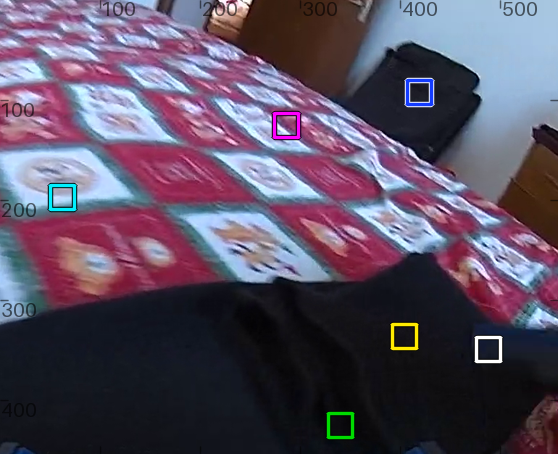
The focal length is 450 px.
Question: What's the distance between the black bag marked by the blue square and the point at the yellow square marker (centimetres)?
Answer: 212.2

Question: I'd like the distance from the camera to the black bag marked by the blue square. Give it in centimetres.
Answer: 211.5

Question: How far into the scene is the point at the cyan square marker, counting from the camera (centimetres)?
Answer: 24.8

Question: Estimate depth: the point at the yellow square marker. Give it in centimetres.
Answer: 24.0

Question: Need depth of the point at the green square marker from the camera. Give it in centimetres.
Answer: 17.8

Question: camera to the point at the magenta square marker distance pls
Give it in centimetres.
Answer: 58.0

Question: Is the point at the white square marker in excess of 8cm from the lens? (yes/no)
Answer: Yes.

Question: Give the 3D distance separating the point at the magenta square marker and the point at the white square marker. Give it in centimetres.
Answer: 45.1

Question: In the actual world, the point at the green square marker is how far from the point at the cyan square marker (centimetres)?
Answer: 20.3

